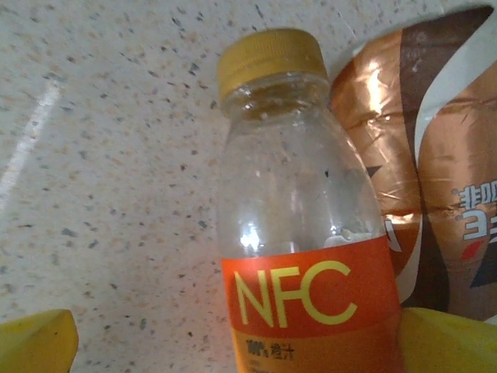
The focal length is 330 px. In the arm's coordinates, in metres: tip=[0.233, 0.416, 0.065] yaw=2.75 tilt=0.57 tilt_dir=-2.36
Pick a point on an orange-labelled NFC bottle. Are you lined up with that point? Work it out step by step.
Orange-labelled NFC bottle: pixel (307, 276)
Going straight down, the gripper lands at: (225, 313)
Error right in the image ≈ 0.018 m
Error up in the image ≈ 0.013 m
Image right, in the arm's axes = (cos(yaw), sin(yaw)) = (cos(2.75), sin(2.75)) = (-0.924, 0.382)
Image up, in the arm's axes = (-sin(yaw), cos(yaw)) = (-0.382, -0.924)
Move = error right × image right + error up × image up = 0.018 × (-0.924, 0.382) + 0.013 × (-0.382, -0.924) = (-0.022, -0.005) m
Target = tip + move = (0.233, 0.416) + (-0.022, -0.005) = (0.211, 0.411) m
Length of the move = √((-0.022)² + (-0.005)²) = 0.023 m
Lined up (within 0.02 m)? 0.023 ≥ 0.02, so no
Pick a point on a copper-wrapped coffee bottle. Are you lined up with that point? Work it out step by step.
Copper-wrapped coffee bottle: pixel (433, 165)
Going straight down, the gripper lands at: (225, 313)
Error right in the image ≈ 0.066 m
Error up in the image ≈ 0.045 m
Image right, in the arm's axes = (cos(yaw), sin(yaw)) = (cos(2.75), sin(2.75)) = (-0.924, 0.382)
Image up, in the arm's axes = (-sin(yaw), cos(yaw)) = (-0.382, -0.924)
Move = error right × image right + error up × image up = 0.066 × (-0.924, 0.382) + 0.045 × (-0.382, -0.924) = (-0.078, -0.016) m
Target = tip + move = (0.233, 0.416) + (-0.078, -0.016) = (0.155, 0.400) m
Length of the move = √((-0.078)² + (-0.016)²) = 0.080 m
Lined up (within 0.02 m)? 0.080 ≥ 0.02, so no
